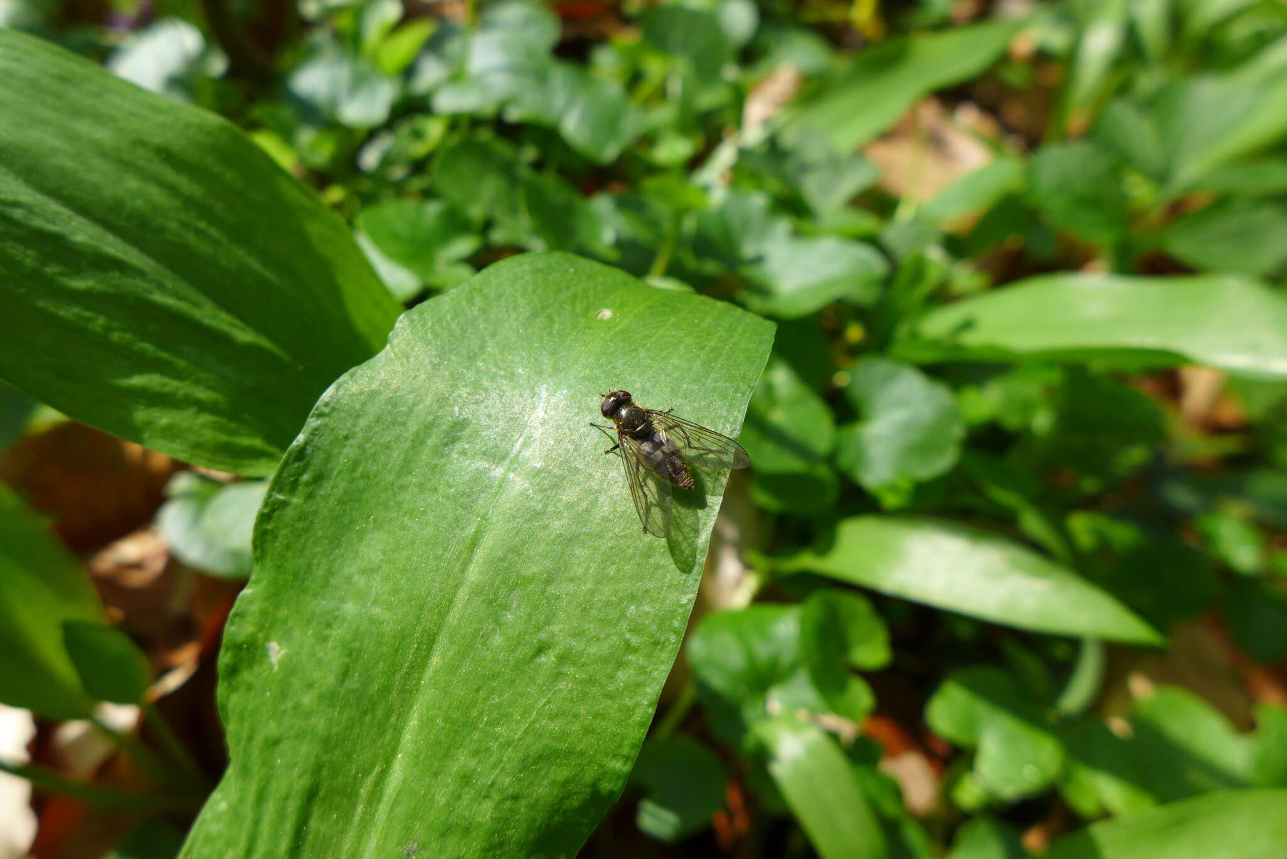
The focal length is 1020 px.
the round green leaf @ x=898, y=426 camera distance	6 inches
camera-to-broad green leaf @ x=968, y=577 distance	5 inches
